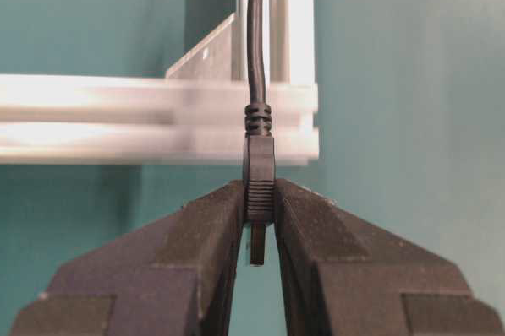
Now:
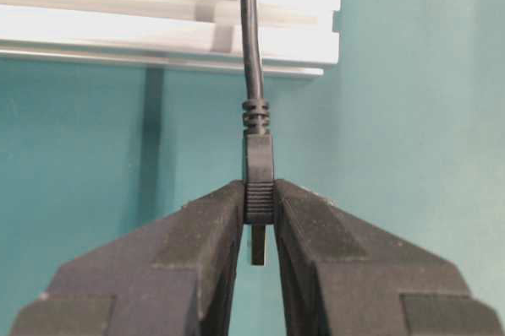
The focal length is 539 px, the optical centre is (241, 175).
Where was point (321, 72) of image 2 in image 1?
[306, 163]
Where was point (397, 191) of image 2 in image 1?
hidden
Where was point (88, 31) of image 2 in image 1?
[87, 143]
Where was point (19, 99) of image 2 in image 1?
[25, 201]
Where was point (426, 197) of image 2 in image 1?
hidden
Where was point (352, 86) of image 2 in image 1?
[335, 173]
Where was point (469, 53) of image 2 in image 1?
[445, 137]
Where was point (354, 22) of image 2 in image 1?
[335, 114]
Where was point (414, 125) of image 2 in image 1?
[397, 207]
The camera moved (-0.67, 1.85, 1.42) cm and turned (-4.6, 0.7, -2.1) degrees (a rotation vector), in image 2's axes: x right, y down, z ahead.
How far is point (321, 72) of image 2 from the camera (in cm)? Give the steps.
Match in image 1: (306, 163)
Lens distortion: small
Without the rotation = (306, 163) rotated by (4.6, -0.7, 2.1) degrees = (301, 122)
Disparity in y = 122 - 72 = 50 px
Pixels from centre = 122 - 175 = -53 px
Depth = (focal length * move down - pixels from centre * move ahead) / disparity = (539 * 1.85 - (-53) * 1.42) / 50 = (997.15 - (-75.26)) / 50 = 1072.41 / 50 = 21.4 cm
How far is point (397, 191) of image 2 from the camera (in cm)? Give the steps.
Match in image 1: hidden, so can't triangulate
Depth ≈ 22.2 cm
